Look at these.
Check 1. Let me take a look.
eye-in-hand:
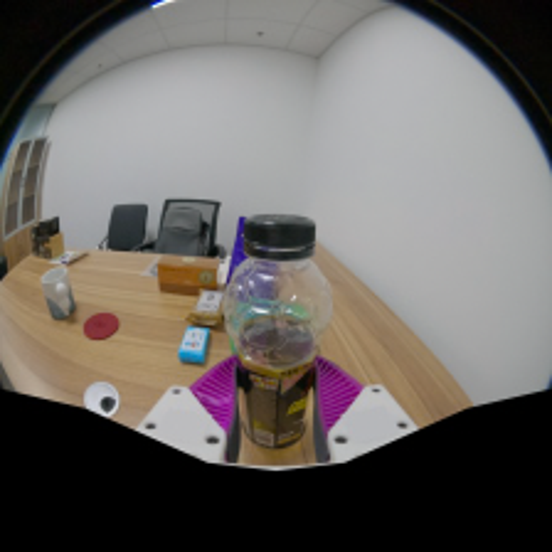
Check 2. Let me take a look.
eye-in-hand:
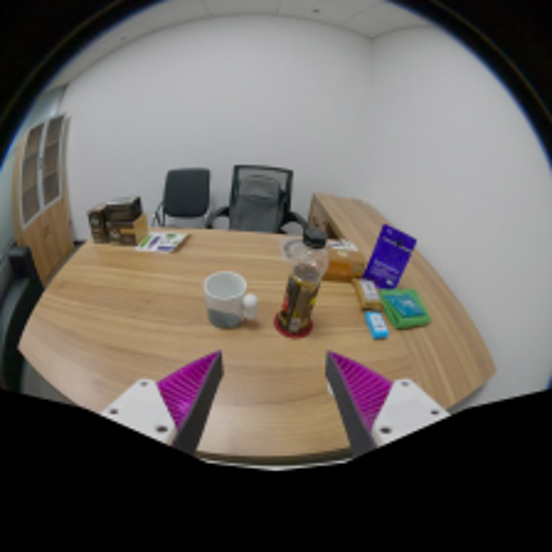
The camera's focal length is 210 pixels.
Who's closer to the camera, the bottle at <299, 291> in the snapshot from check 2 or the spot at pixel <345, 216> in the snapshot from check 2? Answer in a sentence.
I'd say the bottle at <299, 291> in the snapshot from check 2.
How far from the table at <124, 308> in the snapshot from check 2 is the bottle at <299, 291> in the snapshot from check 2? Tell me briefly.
Best guess: 43.3 cm.
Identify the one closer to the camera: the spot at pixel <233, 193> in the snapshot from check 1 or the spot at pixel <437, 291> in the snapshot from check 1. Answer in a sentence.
That's the spot at pixel <437, 291> in the snapshot from check 1.
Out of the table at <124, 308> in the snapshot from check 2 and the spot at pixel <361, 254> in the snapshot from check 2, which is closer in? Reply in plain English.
Going with the table at <124, 308> in the snapshot from check 2.
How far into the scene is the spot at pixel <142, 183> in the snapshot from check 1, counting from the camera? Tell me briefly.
About 150.2 cm.
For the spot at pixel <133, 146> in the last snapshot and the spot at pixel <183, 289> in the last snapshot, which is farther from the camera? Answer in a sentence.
I think the spot at pixel <133, 146> in the last snapshot.
